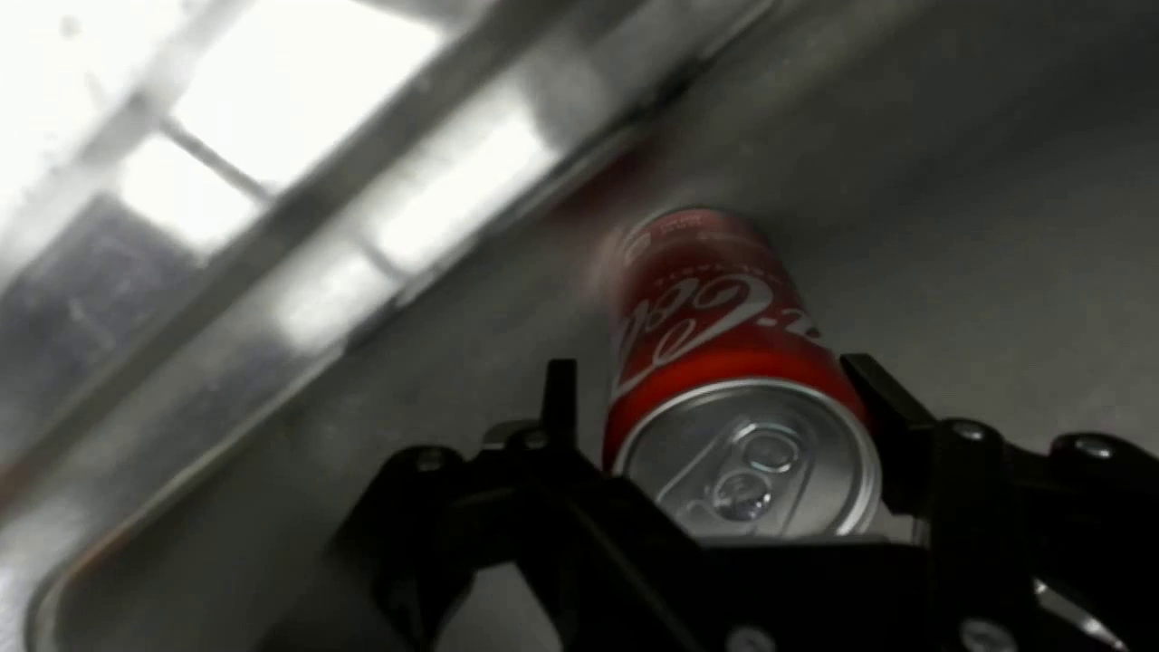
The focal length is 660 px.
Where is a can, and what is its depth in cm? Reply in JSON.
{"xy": [716, 317], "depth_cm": 14.6}
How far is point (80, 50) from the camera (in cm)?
8.1
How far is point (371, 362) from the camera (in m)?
0.245
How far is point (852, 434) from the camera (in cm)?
13.1
